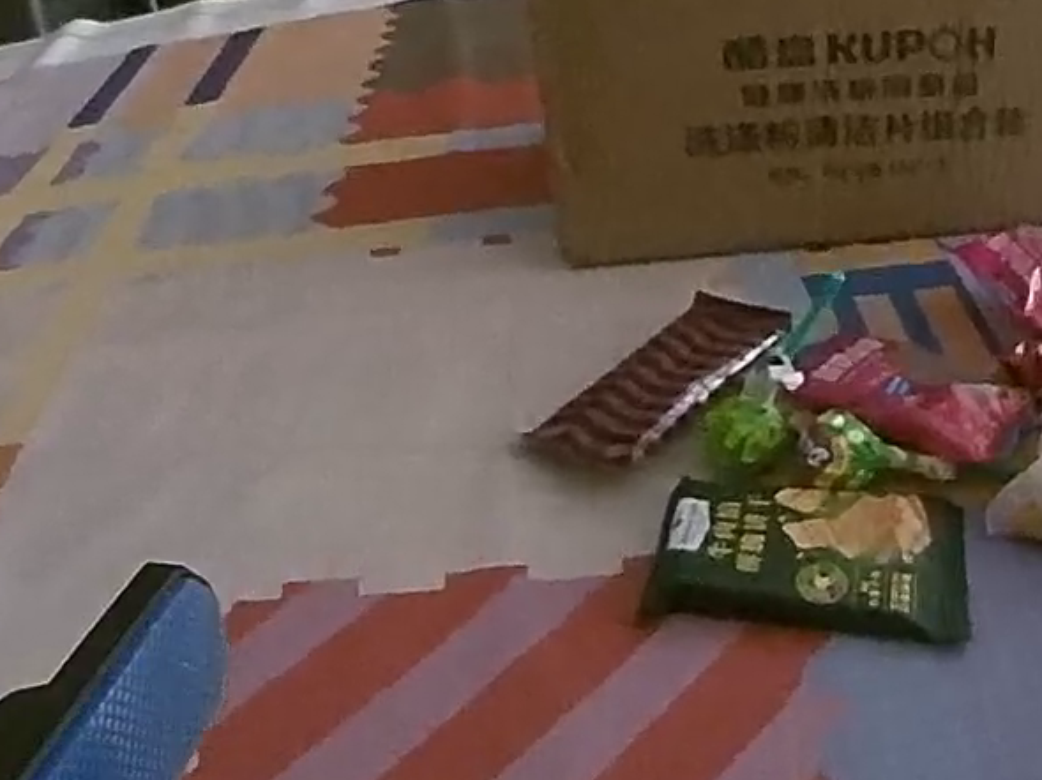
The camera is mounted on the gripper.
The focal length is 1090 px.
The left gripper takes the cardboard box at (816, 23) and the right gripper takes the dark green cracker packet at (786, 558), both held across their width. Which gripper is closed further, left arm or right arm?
Right arm.
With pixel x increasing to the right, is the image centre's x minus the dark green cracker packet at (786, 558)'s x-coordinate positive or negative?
Negative.
